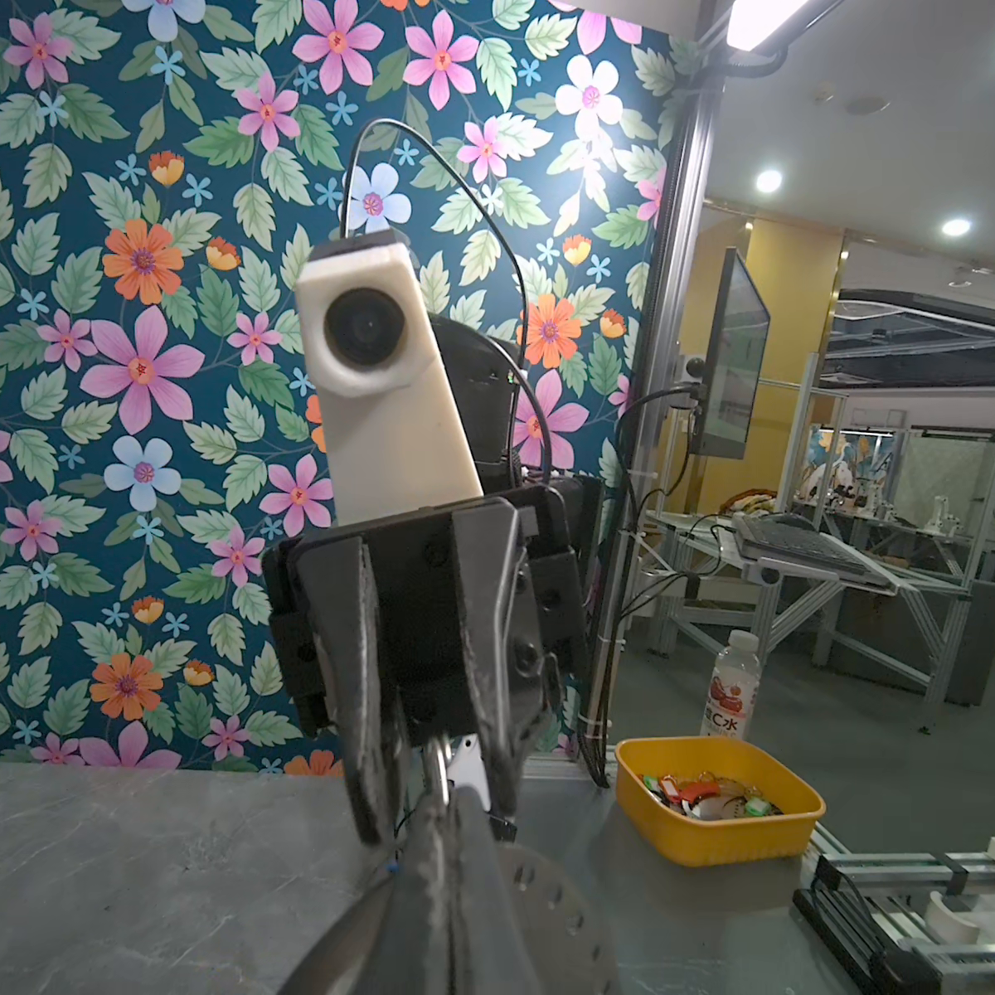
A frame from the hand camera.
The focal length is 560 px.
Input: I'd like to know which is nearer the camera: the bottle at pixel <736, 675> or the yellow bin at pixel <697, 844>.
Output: the yellow bin
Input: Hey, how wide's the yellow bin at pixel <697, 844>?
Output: Around 257 millimetres, I'd say.
